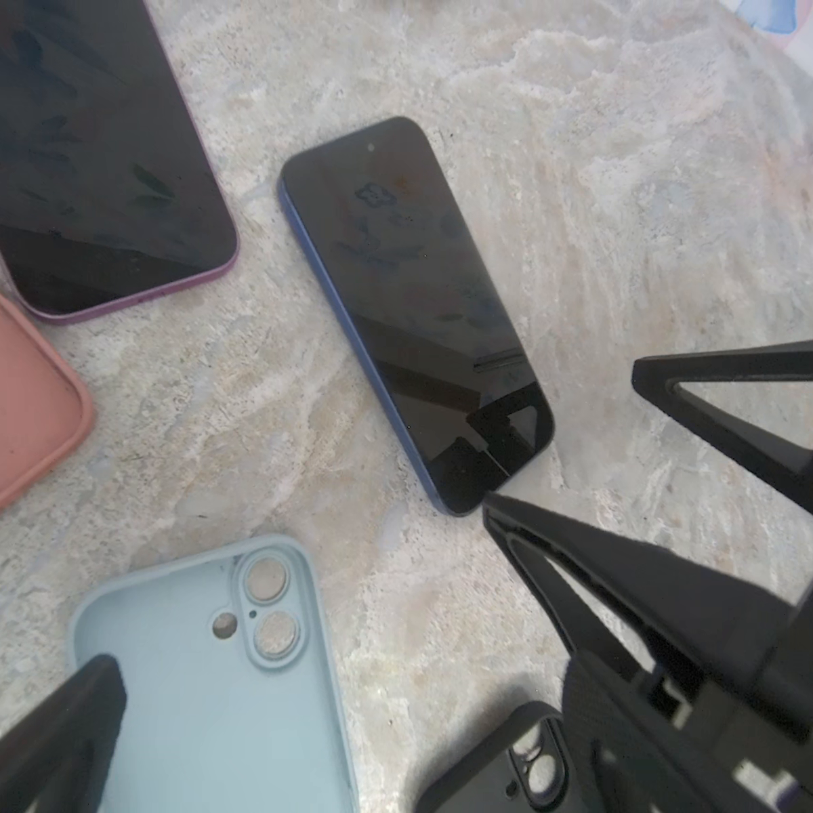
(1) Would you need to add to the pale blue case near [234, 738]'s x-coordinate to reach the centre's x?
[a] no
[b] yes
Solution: [b] yes
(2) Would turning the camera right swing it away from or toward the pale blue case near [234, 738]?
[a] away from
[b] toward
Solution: [a] away from
